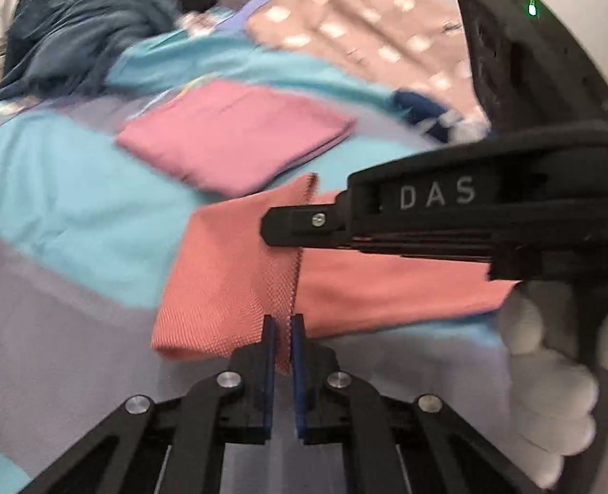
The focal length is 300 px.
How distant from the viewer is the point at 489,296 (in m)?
0.185

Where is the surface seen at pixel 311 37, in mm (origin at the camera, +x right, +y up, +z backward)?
(35, 632, -728)

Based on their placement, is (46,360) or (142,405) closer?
(142,405)

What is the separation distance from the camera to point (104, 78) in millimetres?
398

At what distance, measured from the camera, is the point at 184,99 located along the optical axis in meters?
0.417

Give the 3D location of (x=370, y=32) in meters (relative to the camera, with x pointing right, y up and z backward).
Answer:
(0.242, 0.729, -0.795)

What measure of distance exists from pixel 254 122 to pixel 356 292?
0.260 m

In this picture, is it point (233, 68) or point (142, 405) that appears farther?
point (233, 68)

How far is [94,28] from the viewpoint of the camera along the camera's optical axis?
12.82 inches

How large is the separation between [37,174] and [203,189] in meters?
0.214

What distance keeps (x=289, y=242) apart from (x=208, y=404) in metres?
0.080

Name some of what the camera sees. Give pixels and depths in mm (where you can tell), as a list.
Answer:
- rumpled dark blue blanket [80,36]: 315 mm
- white glove [554,375]
- salmon-pink woven cloth [214,279]: 136 mm

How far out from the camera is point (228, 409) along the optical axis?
6.9 cm

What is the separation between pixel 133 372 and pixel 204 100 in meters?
0.401

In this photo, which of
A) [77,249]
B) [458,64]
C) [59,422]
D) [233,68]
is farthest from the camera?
[458,64]

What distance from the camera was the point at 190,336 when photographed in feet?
0.395

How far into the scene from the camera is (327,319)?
0.167 m

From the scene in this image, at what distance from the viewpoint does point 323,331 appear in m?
0.161
